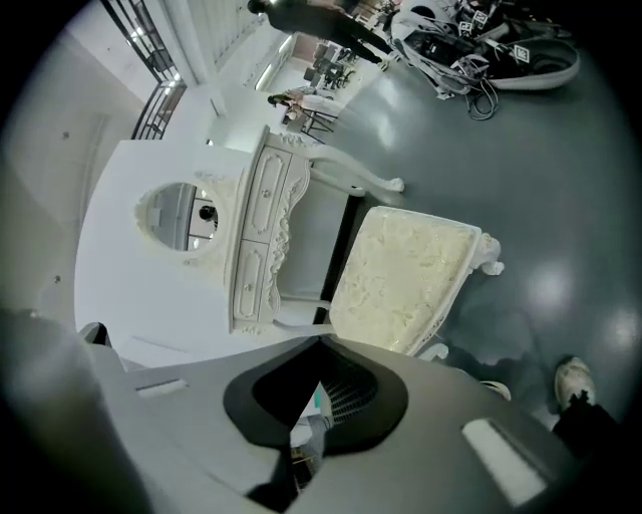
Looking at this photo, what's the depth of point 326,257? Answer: 124.2 centimeters
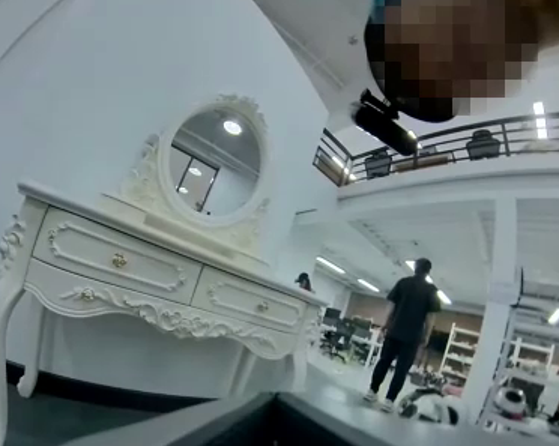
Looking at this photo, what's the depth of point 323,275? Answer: 570.5 centimeters
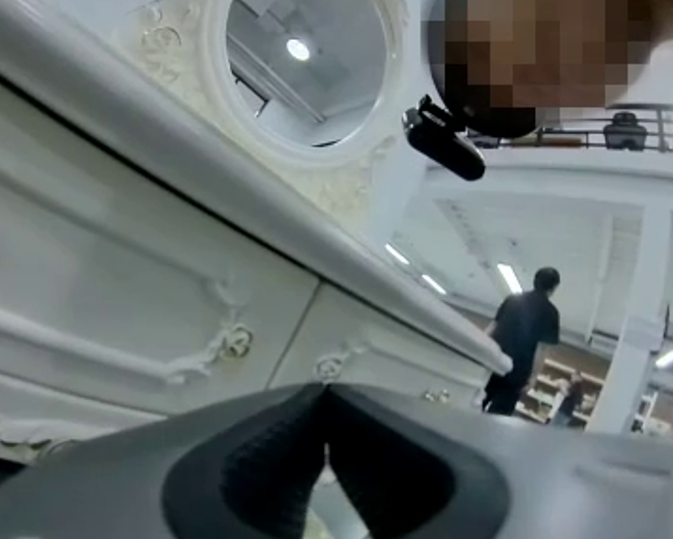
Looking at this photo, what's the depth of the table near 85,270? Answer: 10.2 centimeters
